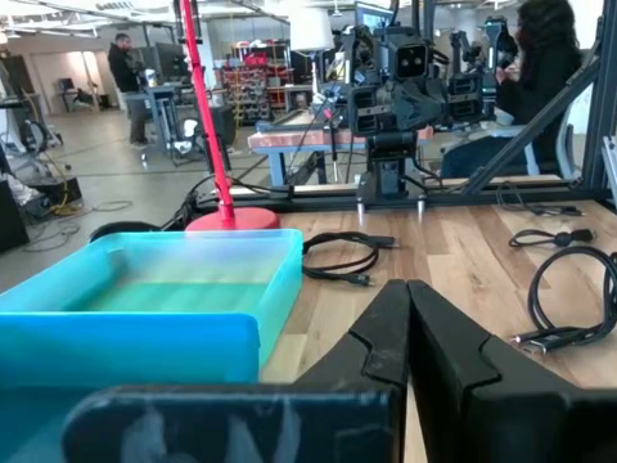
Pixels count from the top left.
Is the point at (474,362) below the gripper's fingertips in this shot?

Yes.

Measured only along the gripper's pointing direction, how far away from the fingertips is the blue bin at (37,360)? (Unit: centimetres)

Approx. 19.6 cm.

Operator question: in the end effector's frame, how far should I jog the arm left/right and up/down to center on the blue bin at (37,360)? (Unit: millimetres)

Left by 295 mm, then down by 165 mm.

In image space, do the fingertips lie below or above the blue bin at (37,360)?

Above.

